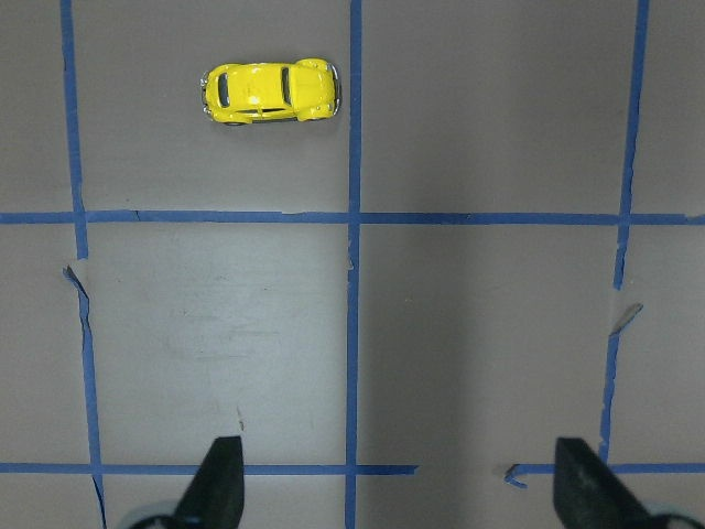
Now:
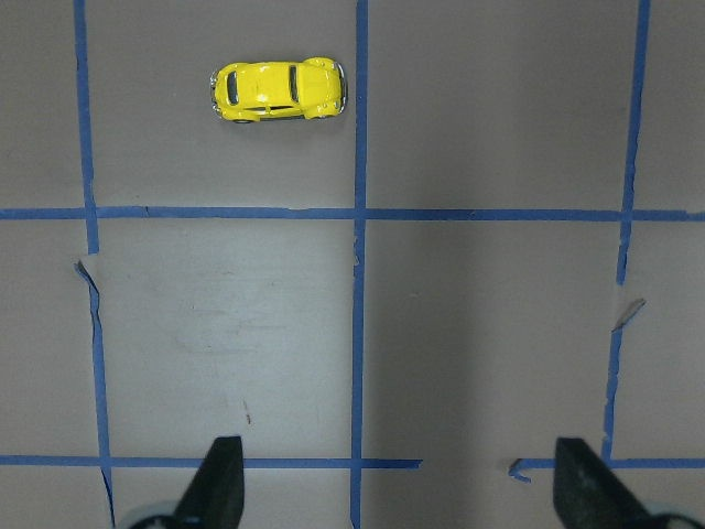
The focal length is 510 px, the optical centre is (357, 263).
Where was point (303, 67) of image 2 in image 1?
[296, 69]
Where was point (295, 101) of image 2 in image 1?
[288, 104]
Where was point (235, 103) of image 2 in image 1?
[226, 105]
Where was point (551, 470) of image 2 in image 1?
[547, 474]
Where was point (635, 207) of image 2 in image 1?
[633, 211]
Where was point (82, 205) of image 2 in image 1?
[70, 209]
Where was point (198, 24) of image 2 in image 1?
[188, 24]
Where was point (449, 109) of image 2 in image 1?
[445, 111]
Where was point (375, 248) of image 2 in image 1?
[369, 252]
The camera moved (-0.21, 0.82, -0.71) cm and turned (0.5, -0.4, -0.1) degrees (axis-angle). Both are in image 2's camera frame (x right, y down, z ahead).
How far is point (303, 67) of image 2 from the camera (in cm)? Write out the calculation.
Same point in image 1: (296, 69)
Lens distortion: small
Without the rotation = (296, 69) rotated by (-0.5, 0.4, 0.1) degrees = (300, 74)
Disparity in y = 74 - 67 = 7 px, too small to triangulate
Depth by eye ≈ 41.6 cm
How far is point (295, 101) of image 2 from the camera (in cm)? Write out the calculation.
Same point in image 1: (288, 104)
Lens distortion: small
Without the rotation = (288, 104) rotated by (-0.5, 0.4, 0.1) degrees = (292, 109)
Disparity in y = 109 - 101 = 8 px, too small to triangulate
Depth by eye ≈ 41.9 cm
